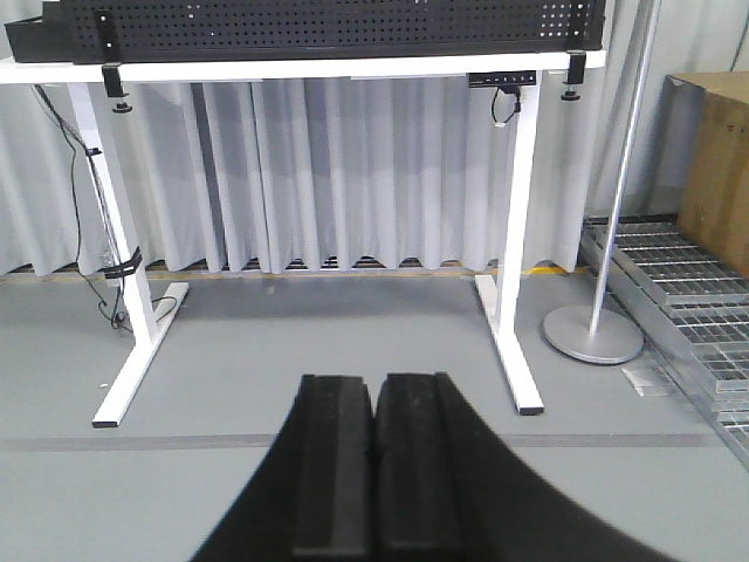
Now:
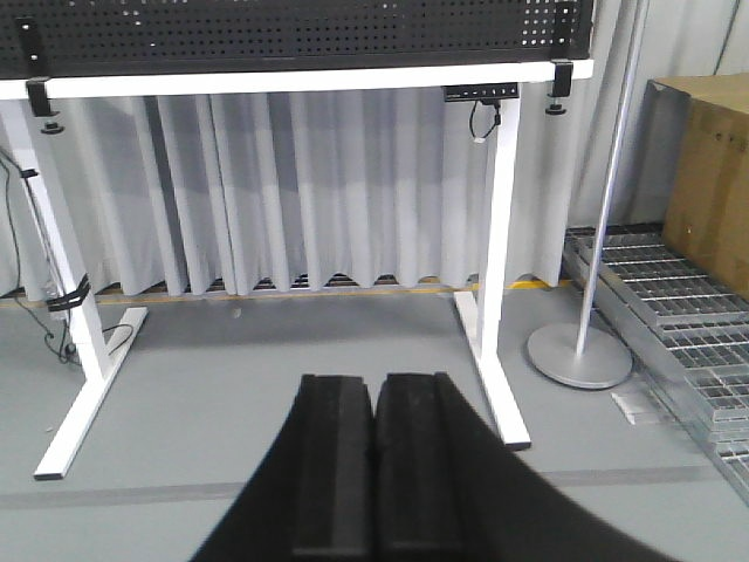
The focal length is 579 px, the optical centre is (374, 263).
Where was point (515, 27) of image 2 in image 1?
[534, 20]
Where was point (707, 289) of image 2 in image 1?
[717, 273]
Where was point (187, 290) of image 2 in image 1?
[225, 268]
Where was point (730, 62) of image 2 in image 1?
[746, 59]
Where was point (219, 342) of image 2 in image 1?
[255, 315]
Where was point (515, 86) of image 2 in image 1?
[533, 73]
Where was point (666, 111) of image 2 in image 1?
[683, 105]
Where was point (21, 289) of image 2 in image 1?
[74, 265]
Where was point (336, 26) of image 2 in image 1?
[373, 19]
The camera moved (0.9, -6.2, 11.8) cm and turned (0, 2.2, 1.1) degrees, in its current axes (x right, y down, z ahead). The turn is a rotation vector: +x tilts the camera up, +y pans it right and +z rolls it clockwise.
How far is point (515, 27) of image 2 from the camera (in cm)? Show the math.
Same point in image 1: (534, 20)
Lens distortion: small
With the camera's turn undone = (534, 20) rotated by (0, -2.2, -1.1) degrees = (506, 20)
Parallax in x = 506 − 515 = -9 px, too small to triangulate
Depth ≈ 98.2 cm
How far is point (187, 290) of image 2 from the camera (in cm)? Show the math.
Same point in image 1: (225, 268)
Lens distortion: small
With the camera's turn undone = (225, 268) rotated by (0, -2.2, -1.1) degrees = (201, 271)
Parallax in y = 271 − 290 = -19 px
Pixels from centre = 271 − 263 = 8 px
Depth = (focal length × move down − pixels from centre × move ahead) / parallax = (579 × (-6.2) − 8 × 11.8) / (-19) = (-3589.8 − 94.4) / (-19) = -3684.2 / (-19) = 193.9 cm
